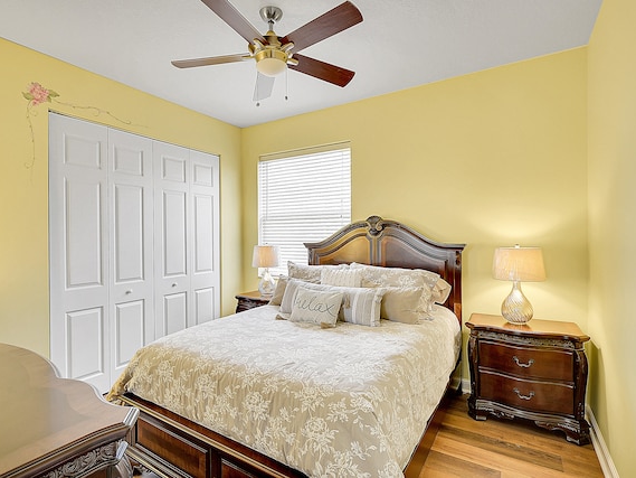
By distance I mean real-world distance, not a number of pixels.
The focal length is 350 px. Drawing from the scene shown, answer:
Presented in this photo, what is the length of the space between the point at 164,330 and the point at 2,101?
7.75ft

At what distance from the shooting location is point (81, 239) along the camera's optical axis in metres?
2.87

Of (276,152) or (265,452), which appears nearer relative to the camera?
(265,452)

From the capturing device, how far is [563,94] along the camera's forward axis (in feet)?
9.17

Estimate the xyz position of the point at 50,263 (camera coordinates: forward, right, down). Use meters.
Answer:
(2.67, -2.13, 0.20)

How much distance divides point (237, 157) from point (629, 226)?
12.7ft

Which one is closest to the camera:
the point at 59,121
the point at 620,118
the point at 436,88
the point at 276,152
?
the point at 620,118

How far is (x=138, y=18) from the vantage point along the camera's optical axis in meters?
2.23

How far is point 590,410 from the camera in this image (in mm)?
2651

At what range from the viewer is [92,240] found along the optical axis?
2.94 m

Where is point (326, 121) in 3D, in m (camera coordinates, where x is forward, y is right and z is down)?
(3.89, 0.09, -1.31)

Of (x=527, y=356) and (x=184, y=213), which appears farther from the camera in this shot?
(x=184, y=213)

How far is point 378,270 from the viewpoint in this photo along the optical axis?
3.12 metres

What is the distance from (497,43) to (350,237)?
2.02 metres

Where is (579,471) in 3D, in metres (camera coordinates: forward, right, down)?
(2.10, 1.52, 1.36)

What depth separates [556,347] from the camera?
2454mm

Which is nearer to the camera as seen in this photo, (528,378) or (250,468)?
(250,468)

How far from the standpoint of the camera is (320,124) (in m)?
3.93

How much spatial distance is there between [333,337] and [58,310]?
225cm

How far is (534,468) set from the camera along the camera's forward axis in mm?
2118

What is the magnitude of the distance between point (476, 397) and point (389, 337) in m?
1.06

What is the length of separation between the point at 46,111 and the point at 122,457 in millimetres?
2902

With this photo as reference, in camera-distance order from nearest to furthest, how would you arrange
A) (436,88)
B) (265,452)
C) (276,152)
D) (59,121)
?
(265,452) → (59,121) → (436,88) → (276,152)
